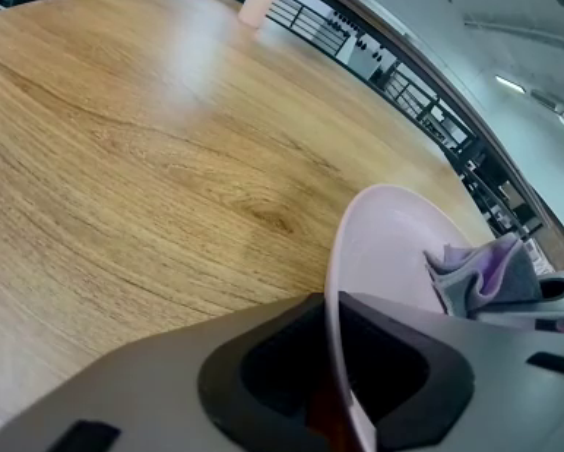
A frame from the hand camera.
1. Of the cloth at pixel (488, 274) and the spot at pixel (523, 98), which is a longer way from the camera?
the spot at pixel (523, 98)
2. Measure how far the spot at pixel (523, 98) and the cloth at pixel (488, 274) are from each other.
247.0 inches
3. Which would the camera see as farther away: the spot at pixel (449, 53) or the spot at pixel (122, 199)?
the spot at pixel (449, 53)
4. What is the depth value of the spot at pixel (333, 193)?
7.4 inches
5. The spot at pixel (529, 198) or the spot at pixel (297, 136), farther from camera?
the spot at pixel (529, 198)
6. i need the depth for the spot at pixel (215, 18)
12.0 inches
